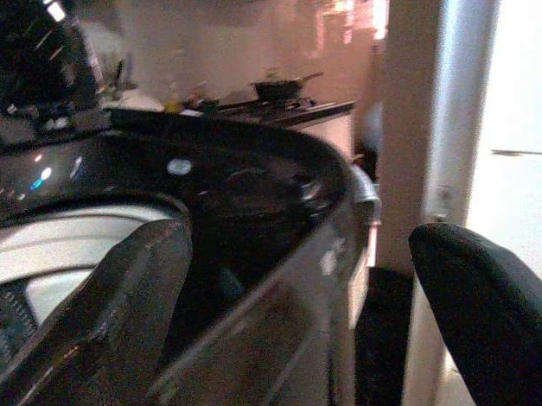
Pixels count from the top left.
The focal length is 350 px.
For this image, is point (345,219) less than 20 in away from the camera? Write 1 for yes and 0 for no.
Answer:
1
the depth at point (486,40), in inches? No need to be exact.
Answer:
11
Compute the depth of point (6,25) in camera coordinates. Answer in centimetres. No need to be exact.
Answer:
40
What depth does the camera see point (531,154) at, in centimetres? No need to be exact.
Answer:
31
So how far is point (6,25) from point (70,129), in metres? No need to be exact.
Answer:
0.13
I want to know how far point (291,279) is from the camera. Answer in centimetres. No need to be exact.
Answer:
20
